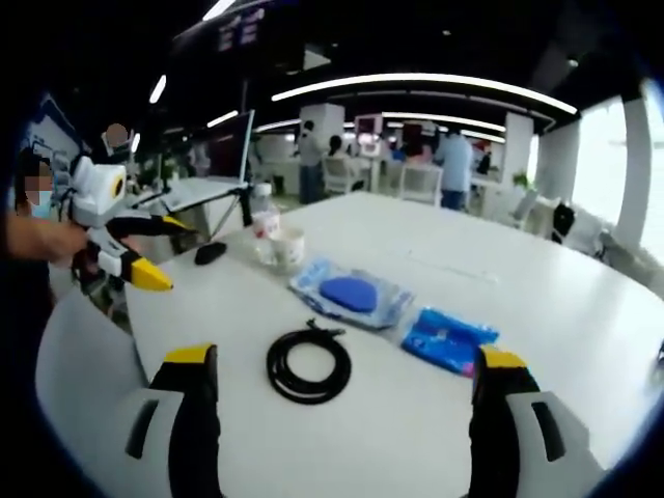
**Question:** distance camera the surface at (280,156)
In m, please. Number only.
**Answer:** 4.6

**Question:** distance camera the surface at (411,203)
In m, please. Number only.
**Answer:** 1.0

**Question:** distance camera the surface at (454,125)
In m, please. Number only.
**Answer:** 4.2

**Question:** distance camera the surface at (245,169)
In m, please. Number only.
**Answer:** 0.6

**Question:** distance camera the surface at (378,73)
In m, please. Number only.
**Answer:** 3.0

